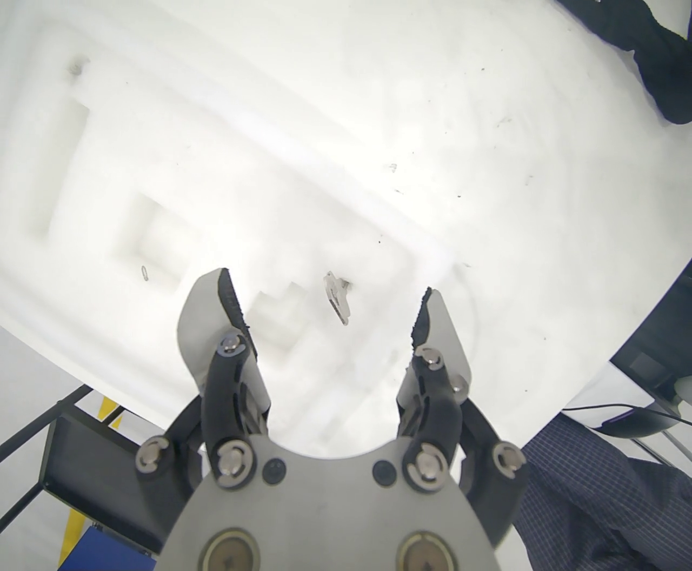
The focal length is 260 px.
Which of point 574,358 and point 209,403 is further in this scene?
point 574,358

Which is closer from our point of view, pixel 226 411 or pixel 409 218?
pixel 226 411

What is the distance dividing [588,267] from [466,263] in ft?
0.310

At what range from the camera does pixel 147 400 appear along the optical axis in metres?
0.179

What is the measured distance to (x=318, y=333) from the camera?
167mm

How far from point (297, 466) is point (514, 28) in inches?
10.05

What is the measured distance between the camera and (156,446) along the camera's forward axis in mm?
70

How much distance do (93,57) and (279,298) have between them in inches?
6.59

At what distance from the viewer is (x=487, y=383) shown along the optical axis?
8.31 inches

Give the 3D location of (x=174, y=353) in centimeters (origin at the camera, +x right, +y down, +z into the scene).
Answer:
(-10.8, 4.4, 17.6)

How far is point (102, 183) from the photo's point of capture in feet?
0.494

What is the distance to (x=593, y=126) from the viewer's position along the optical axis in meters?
0.158

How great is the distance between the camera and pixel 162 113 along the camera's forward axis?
0.130 metres

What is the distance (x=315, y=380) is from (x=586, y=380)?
0.768 feet

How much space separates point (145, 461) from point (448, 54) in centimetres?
24.5

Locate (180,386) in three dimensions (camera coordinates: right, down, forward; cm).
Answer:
(-10.7, 6.9, 18.1)

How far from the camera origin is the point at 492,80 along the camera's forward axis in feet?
0.507

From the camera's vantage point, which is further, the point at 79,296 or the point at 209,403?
the point at 79,296

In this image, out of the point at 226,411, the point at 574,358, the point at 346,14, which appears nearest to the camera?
the point at 226,411

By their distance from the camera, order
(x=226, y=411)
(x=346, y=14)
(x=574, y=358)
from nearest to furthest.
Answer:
1. (x=226, y=411)
2. (x=346, y=14)
3. (x=574, y=358)

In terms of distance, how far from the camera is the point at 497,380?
210 millimetres

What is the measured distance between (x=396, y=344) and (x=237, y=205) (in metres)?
0.151

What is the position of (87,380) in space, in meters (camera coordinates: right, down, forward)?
(-0.175, 0.066, 0.175)
